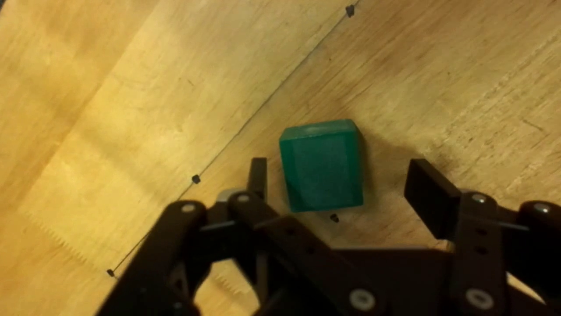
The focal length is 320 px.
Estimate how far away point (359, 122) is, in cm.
16.5
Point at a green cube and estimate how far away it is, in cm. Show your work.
Pixel: (324, 168)
Edge pixels: (317, 122), (329, 210)
Apparent span = √((329 - 317)² + (210 - 122)²) = 89 px
Actual span ≈ 4.3 cm
Distance from the camera = focal length · actual span / apparent span = 320 · 4.3 / 89 = 15.5 cm
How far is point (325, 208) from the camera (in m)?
0.152
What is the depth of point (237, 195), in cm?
11.9
